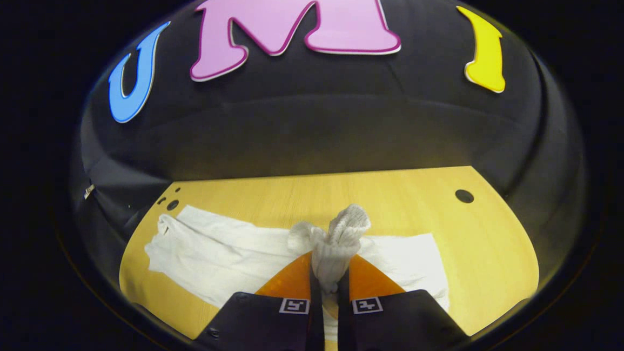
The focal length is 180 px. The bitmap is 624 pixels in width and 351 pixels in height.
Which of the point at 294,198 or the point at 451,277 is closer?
the point at 451,277

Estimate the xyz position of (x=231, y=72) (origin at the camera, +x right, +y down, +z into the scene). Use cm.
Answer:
(-15.8, -22.1, 24.9)

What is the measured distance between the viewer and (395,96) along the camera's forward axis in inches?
10.84

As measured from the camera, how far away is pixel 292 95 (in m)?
0.29

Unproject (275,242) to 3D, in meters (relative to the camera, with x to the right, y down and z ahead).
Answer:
(-0.062, 0.123, 0.261)

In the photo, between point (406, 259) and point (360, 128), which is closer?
point (406, 259)

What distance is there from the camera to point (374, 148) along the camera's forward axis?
0.38 metres

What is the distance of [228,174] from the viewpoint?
48.0cm

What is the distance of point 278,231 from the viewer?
0.28 metres

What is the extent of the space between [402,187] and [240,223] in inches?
13.98

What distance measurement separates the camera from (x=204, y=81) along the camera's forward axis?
255 mm

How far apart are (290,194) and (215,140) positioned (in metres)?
0.24

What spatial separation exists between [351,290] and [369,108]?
13.07 inches

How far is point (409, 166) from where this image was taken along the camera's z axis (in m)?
0.41

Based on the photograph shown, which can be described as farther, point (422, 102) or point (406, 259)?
point (422, 102)

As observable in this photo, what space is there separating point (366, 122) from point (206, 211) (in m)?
0.44

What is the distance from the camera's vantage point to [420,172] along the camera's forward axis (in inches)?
14.92
